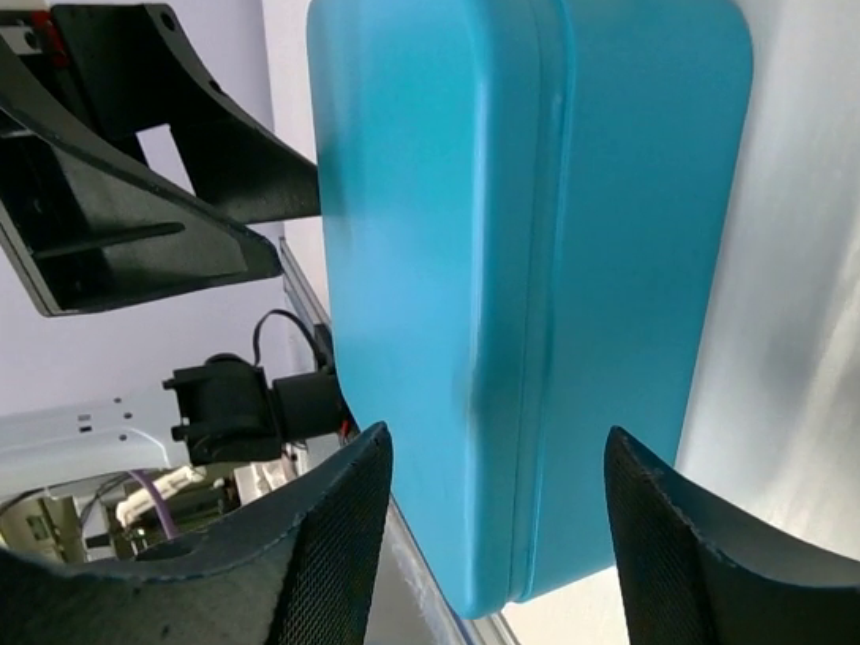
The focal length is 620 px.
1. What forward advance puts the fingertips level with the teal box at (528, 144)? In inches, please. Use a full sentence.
Only counting the approach direction, the teal box at (528, 144) is forward of the fingertip plane by 1.2 inches.
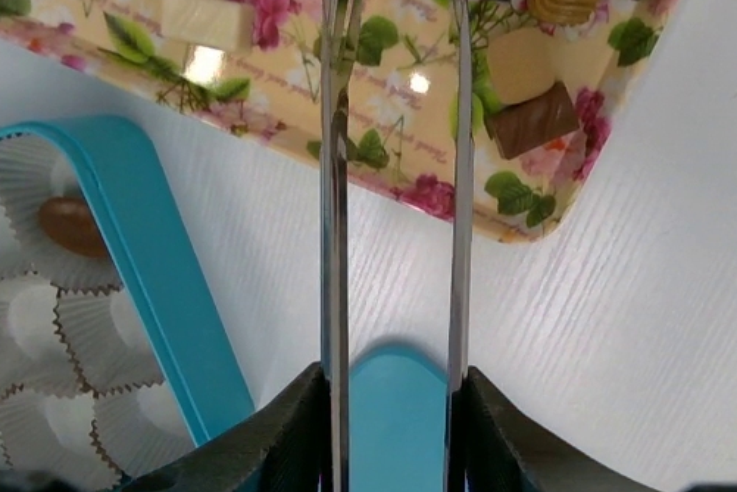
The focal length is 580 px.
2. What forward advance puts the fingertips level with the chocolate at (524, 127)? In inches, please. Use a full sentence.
Only counting the approach direction, the chocolate at (524, 127) is forward of the fingertip plane by 5.0 inches.
